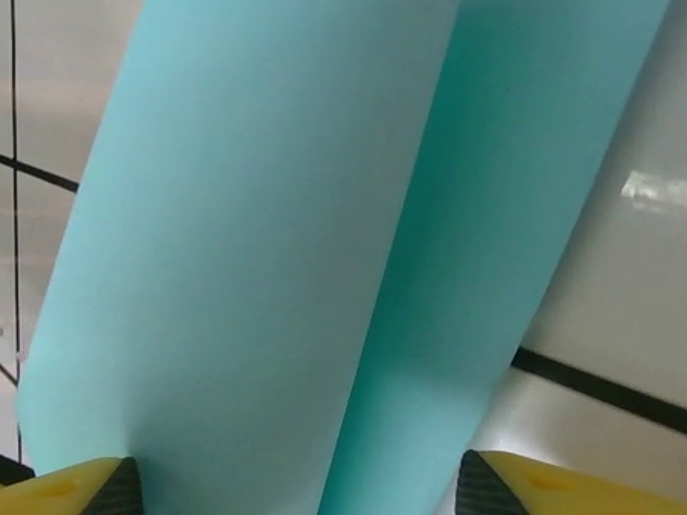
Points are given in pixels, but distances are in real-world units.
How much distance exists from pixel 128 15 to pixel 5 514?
14.3 cm

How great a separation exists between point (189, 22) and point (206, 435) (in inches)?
2.25

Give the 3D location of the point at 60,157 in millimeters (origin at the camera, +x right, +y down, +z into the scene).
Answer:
(-101, -36, 206)

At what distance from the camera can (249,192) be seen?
77 mm

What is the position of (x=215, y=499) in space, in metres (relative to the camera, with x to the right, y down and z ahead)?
(-0.019, 0.037, 0.089)

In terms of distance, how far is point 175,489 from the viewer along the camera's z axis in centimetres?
8.8

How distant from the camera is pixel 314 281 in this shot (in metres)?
0.08

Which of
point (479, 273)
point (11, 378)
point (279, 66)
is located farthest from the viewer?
point (11, 378)

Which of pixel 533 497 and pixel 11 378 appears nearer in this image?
pixel 533 497

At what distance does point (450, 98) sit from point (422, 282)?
32mm

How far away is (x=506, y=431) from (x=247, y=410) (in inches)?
1.88

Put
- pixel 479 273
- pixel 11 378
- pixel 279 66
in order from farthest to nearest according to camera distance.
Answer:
1. pixel 11 378
2. pixel 479 273
3. pixel 279 66

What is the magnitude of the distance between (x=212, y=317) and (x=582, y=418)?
0.06m

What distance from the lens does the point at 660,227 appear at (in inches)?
3.47

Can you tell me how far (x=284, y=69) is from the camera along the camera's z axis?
0.243 ft

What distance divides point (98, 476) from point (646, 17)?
97 millimetres

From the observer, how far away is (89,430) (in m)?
0.09

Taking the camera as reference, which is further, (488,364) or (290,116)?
(488,364)

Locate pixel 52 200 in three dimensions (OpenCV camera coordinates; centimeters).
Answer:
(-10.8, -2.1, 21.4)

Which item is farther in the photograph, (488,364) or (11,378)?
(11,378)

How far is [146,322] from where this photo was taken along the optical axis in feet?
0.27

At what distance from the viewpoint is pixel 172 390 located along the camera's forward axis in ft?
0.28

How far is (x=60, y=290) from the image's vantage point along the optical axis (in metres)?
0.09
